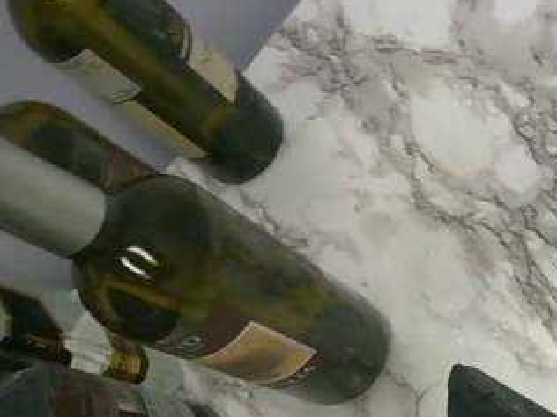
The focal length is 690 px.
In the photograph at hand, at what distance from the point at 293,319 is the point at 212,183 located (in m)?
0.249

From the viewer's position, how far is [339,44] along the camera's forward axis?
53.9 cm

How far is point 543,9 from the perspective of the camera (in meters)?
0.457

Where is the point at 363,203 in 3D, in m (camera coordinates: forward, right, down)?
(0.471, 0.058, -0.003)

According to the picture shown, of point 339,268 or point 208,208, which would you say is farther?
point 339,268

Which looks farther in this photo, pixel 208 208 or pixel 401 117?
pixel 401 117

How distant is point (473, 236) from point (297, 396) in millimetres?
143

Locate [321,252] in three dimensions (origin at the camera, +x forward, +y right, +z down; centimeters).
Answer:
(47.3, 2.9, 3.1)

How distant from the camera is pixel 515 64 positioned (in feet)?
1.482

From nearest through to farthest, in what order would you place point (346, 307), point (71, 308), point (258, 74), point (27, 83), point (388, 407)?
point (346, 307)
point (388, 407)
point (71, 308)
point (27, 83)
point (258, 74)

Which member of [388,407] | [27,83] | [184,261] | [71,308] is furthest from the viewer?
[27,83]

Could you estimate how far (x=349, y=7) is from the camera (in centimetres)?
54.9

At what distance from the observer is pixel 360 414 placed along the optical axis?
0.410 metres

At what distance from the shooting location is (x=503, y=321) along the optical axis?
388 millimetres

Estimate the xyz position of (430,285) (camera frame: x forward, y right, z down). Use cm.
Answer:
(42.0, 9.3, 4.8)

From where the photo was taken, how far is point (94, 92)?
43.0 cm

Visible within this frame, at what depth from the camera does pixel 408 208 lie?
1.479 ft

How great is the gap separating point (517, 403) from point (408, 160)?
0.361 m

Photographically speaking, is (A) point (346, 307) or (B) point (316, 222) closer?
(A) point (346, 307)

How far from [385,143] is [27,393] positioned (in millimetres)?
379

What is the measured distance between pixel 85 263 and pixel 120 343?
0.649ft

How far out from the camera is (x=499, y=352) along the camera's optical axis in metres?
0.381

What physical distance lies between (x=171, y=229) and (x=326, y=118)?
26.8 centimetres
